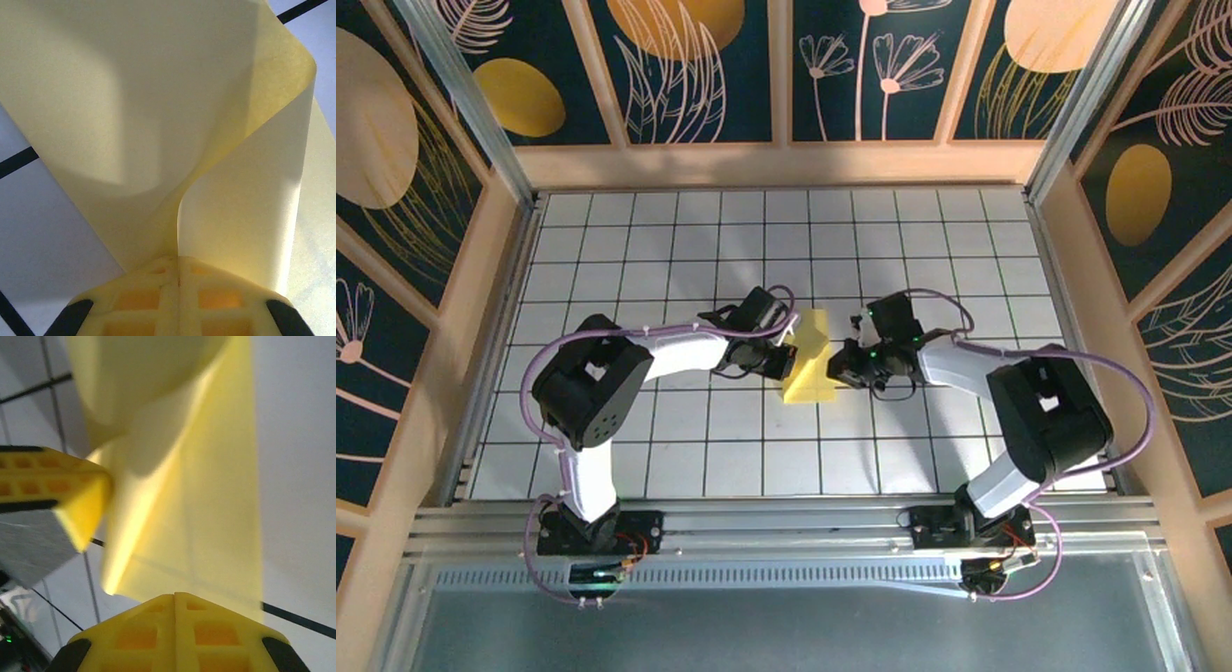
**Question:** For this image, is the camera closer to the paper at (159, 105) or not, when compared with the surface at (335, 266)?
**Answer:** yes

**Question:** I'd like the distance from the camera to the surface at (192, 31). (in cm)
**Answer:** 9.5 centimetres

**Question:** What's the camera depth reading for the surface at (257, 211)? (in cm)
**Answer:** 10.2 centimetres

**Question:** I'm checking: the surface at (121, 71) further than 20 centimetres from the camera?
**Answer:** no

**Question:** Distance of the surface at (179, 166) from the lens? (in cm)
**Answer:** 9.5 centimetres

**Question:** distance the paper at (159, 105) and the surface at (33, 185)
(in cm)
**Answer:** 4.6 centimetres

